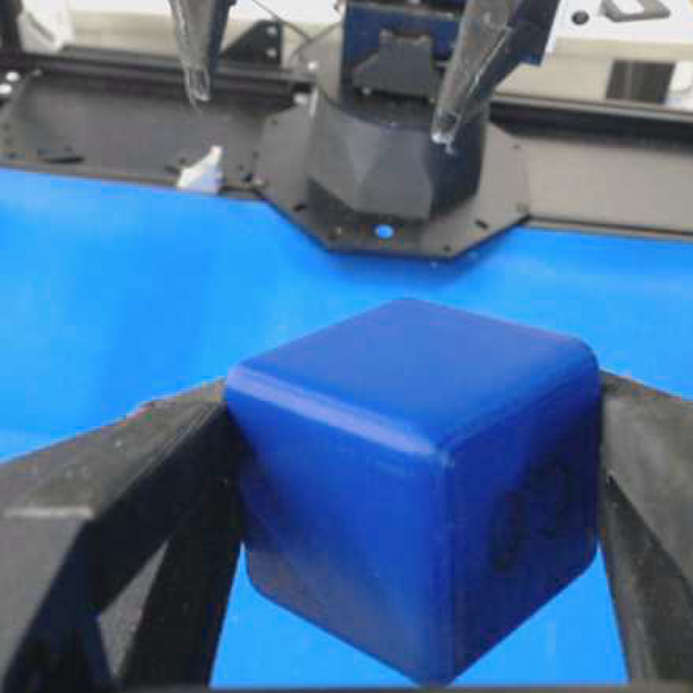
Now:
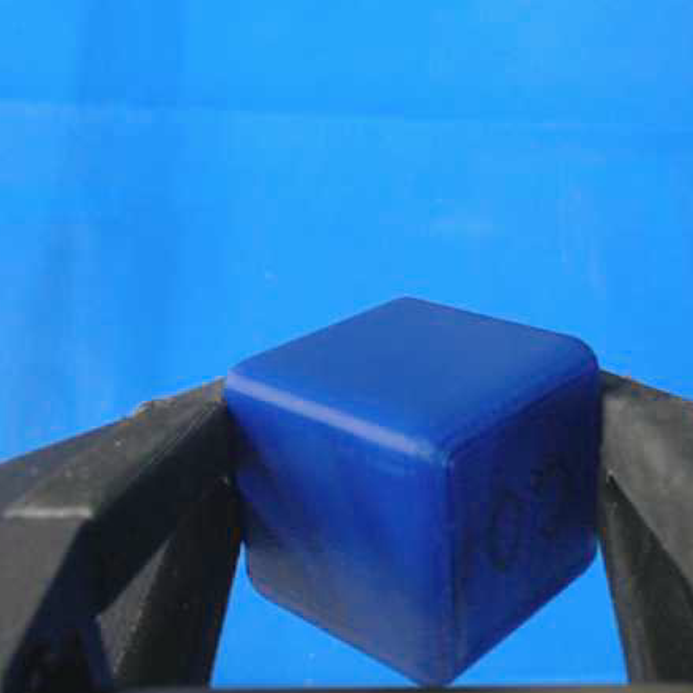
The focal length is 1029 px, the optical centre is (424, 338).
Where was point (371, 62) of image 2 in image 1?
hidden
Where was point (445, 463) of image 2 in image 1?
moved
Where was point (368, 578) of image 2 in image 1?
moved
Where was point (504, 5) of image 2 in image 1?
hidden
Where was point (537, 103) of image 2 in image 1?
hidden
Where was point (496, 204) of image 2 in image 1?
hidden
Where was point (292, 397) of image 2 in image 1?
moved
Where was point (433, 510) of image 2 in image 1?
moved
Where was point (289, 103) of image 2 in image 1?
hidden
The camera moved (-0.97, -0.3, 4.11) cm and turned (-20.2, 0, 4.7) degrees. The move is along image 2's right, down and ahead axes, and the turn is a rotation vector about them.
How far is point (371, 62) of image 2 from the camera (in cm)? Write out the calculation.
In image 1: hidden, so can't triangulate
Depth ≈ 53.2 cm
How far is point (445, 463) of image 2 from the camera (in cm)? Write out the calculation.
In image 1: it moved, so can't triangulate
Depth ≈ 11.8 cm
